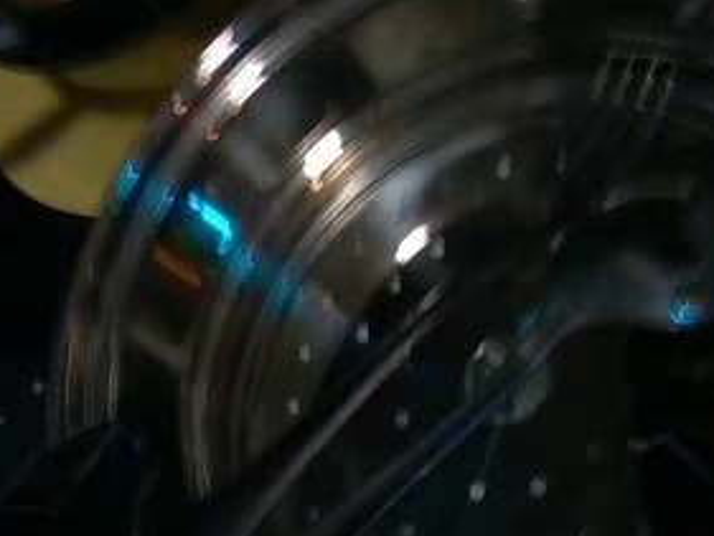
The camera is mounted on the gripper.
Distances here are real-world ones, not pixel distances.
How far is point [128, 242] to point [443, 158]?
About 3.1 inches.
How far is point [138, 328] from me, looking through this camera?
The depth is 9.7 inches.
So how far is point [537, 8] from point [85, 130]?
Straight line: 6.0 inches.
